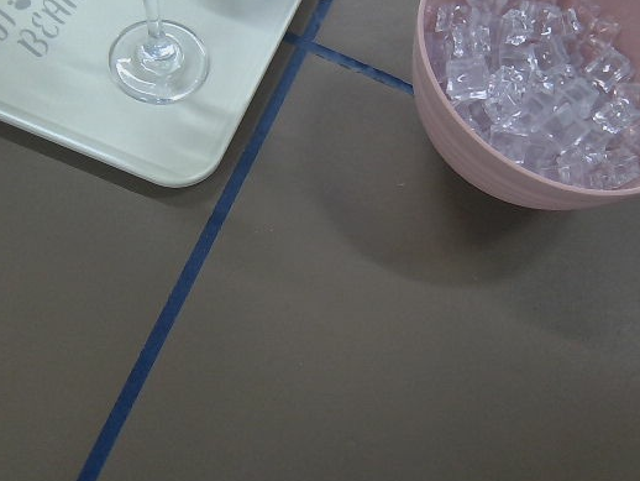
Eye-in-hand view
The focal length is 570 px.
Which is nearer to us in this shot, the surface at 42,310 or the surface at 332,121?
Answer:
the surface at 42,310
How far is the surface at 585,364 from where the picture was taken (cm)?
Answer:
39.2 cm
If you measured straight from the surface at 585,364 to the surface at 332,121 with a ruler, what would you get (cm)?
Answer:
24.6 cm
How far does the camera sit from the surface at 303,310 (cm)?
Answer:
37.6 cm
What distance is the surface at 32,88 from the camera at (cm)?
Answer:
39.9 cm
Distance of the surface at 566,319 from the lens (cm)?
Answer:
40.1 cm
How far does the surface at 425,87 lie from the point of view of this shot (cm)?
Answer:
34.9 cm
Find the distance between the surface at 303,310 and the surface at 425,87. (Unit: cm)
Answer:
16.1 cm
